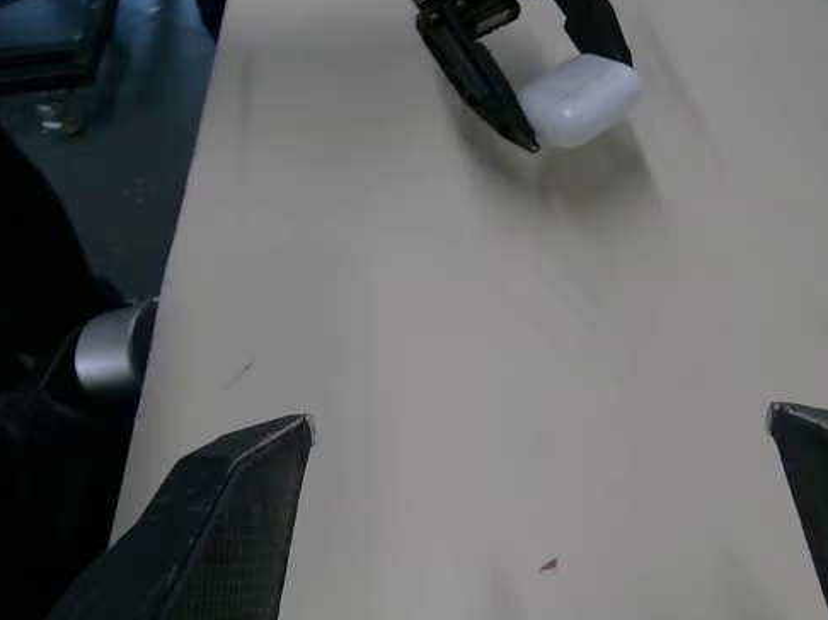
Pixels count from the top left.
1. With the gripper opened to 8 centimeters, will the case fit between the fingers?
yes
